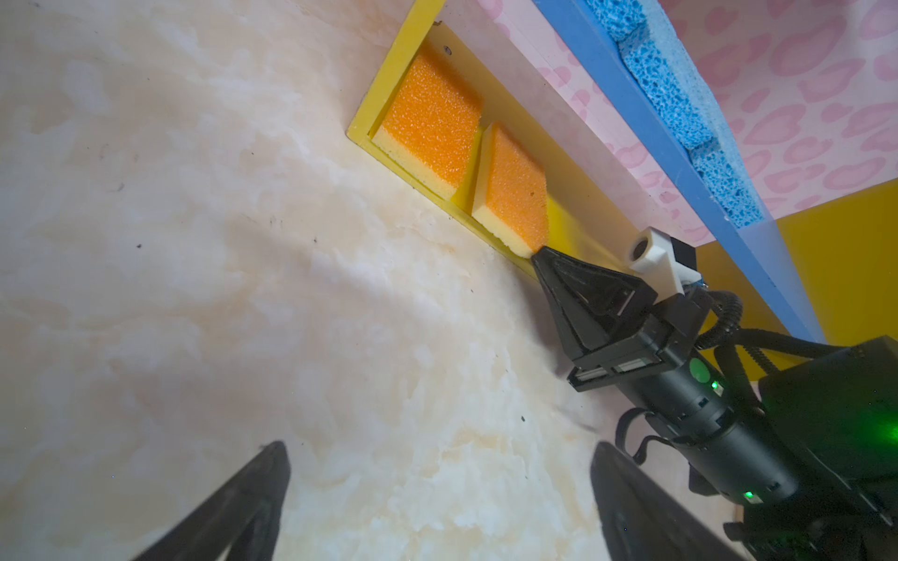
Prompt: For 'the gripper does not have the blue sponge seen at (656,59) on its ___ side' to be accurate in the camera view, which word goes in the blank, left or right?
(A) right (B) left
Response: B

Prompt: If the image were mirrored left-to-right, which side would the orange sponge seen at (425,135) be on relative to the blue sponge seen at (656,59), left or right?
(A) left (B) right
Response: B

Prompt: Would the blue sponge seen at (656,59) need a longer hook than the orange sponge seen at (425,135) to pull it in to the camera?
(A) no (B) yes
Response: A

